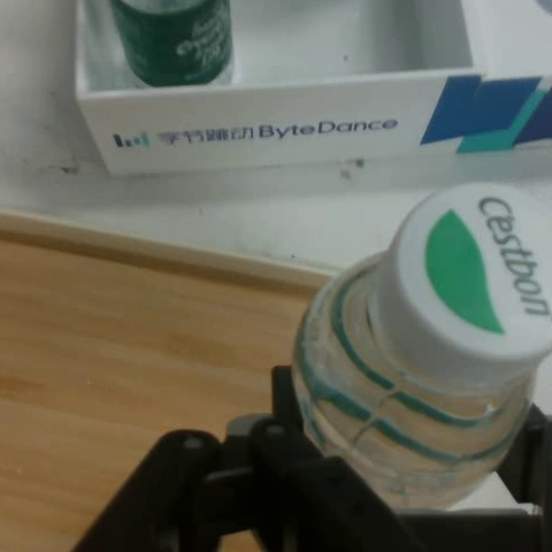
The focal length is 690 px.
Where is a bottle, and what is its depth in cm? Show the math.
Location: (177, 40)
Endpoints: (123, 43), (231, 43)
Span in the image = 231 - 123 = 108 px
True span ≈ 5.5 cm
Distance from the camera = focal length * true span / span in the image = 690 * 5.5 / 108 = 35.1 cm
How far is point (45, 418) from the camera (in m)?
0.344
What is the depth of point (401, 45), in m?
0.416
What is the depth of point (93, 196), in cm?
38.6
